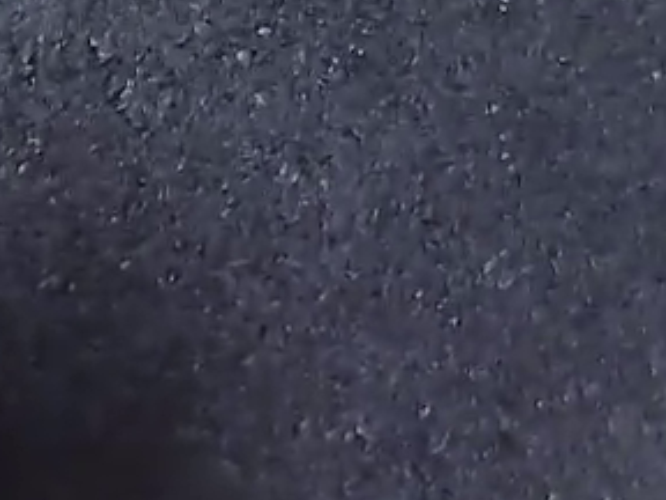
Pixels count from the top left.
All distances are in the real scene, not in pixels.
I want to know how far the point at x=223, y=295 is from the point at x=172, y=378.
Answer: Approx. 1.1 cm
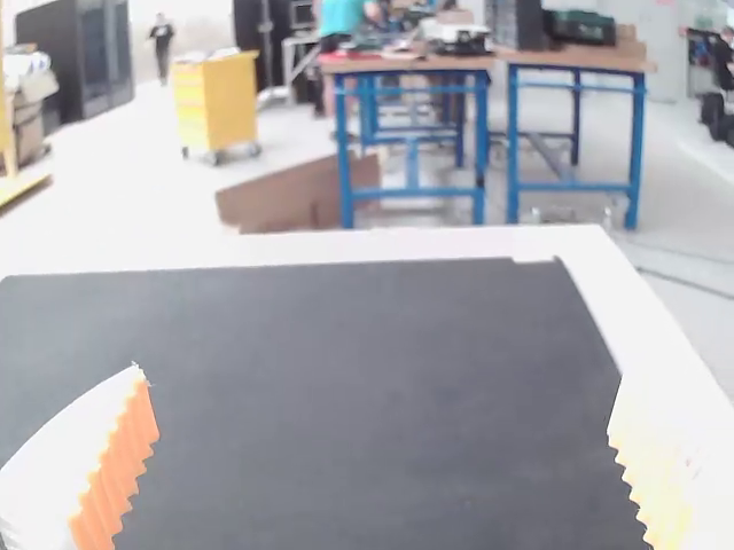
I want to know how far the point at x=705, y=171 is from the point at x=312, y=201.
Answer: Approx. 337.5 cm
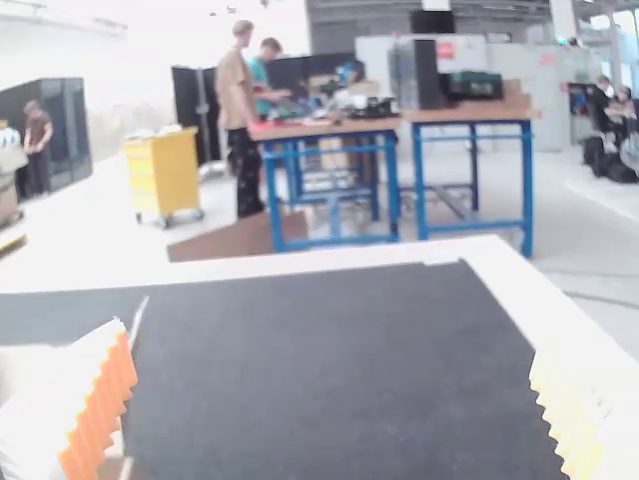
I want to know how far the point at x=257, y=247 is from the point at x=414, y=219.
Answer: Approx. 144.2 cm
